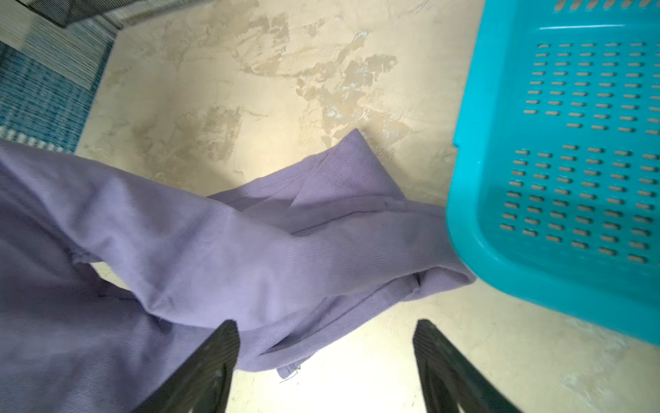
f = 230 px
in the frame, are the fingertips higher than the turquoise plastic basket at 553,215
No.

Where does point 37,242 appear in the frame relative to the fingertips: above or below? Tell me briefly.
Point 37,242 appears above the fingertips in the frame.

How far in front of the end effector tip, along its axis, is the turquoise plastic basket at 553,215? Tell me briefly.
Roughly 103mm ahead of the tips.

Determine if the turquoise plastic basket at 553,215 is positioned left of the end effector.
No

